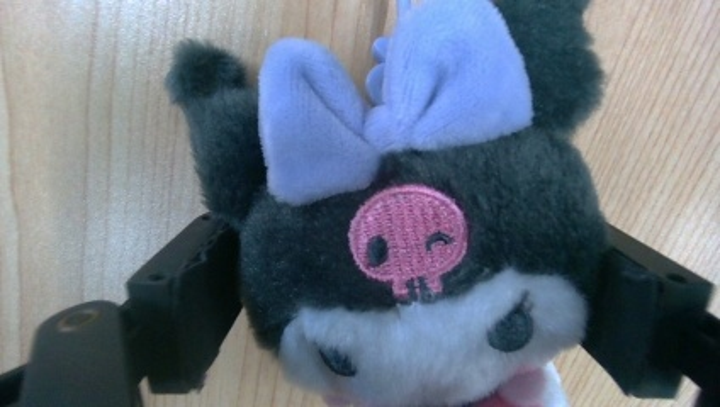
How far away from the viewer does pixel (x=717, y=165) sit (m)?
0.107
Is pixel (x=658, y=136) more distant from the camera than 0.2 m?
No.
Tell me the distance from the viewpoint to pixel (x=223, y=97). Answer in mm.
74
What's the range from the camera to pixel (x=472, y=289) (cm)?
6.5
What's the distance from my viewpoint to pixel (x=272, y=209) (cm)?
6.8
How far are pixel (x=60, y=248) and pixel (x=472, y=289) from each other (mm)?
114
